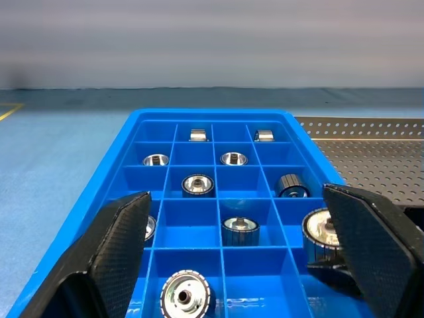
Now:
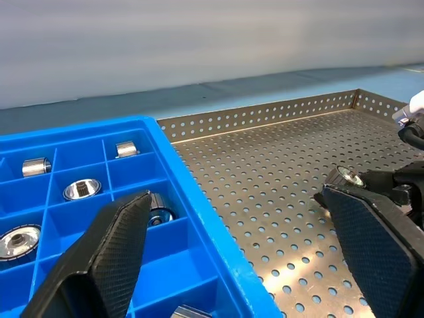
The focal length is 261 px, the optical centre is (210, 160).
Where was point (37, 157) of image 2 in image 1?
[199, 128]
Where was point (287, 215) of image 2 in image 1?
hidden
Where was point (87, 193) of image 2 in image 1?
[236, 163]
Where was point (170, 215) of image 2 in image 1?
[305, 193]
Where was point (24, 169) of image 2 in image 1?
[192, 135]
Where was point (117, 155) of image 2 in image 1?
[257, 139]
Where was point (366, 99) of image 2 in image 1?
out of view
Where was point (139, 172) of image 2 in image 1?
[274, 157]
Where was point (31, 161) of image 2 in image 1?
[196, 131]
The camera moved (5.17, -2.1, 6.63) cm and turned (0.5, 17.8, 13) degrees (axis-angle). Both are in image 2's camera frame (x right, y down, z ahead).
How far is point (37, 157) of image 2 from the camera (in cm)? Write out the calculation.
In image 1: (199, 128)
Lens distortion: small
Corrected for the turn = (199, 128) rotated by (-0.5, -17.8, -13) degrees = (107, 141)
Shift in x = 107 - 37 = 70 px
Pixels from centre = 107 - 210 = -103 px
Depth = (focal length × move right - pixels from centre × move ahead) / shift = (261 × 5.17 - (-103) × 6.63) / 70 = (1349.37 - (-682.89)) / 70 = 2032.26 / 70 = 29.0 cm
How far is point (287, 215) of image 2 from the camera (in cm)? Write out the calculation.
In image 1: hidden, so can't triangulate
Depth ≈ 26.6 cm
